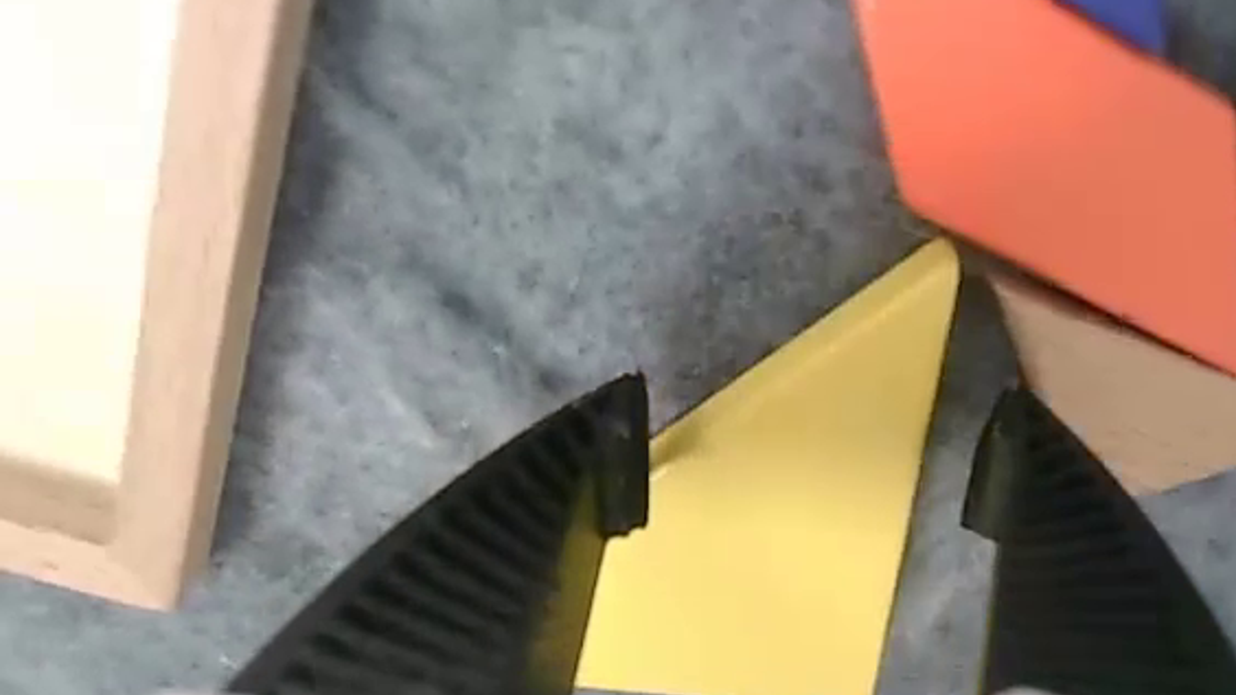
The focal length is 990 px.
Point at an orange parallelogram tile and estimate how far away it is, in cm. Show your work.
Location: (1044, 141)
Opposite edges: (972, 240), (1097, 29)
Size in pixels = sqrt((1097 - 972)**2 + (240 - 29)**2) = 245 px
True size ~ 2.5 cm
Distance = focal length * true size / size in pixels = 990 * 2.5 / 245 = 10.1 cm
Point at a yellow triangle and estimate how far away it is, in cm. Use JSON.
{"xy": [752, 590], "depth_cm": 12.8}
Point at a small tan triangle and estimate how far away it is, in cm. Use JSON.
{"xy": [1166, 419], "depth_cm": 11.6}
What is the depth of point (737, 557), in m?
0.13
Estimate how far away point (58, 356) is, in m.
0.12
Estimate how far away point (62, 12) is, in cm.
10.2
